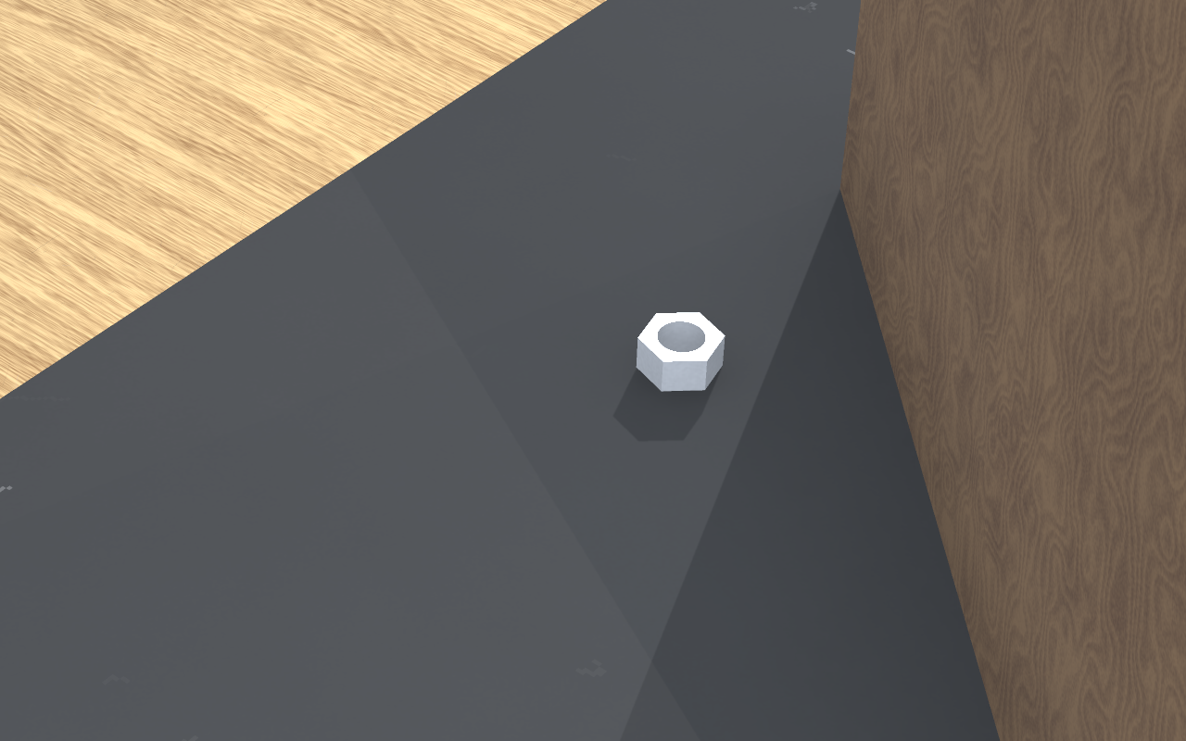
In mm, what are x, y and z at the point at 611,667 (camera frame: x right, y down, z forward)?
(3, 45, 393)

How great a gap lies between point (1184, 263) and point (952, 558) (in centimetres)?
12.5

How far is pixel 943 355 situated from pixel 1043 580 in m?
0.062

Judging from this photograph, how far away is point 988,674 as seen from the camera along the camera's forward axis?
1.277 feet

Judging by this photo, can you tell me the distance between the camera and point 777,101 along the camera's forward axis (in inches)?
20.01

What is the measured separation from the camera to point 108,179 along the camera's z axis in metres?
1.866

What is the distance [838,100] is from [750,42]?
0.026 m

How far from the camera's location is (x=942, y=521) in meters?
0.414

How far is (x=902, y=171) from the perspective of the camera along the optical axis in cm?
43.2

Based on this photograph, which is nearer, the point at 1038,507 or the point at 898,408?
the point at 1038,507

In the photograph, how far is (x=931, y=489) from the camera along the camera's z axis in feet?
1.382

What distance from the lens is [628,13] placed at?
53.1 centimetres

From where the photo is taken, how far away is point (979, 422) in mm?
387

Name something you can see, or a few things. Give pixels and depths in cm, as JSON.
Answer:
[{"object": "nut", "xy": [680, 351], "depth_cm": 44.9}]

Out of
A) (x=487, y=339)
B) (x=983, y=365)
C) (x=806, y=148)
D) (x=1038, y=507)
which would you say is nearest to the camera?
(x=1038, y=507)

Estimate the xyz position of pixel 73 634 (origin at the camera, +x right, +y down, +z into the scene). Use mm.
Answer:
(-78, 40, 395)

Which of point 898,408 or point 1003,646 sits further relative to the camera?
point 898,408

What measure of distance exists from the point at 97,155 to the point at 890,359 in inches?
59.22
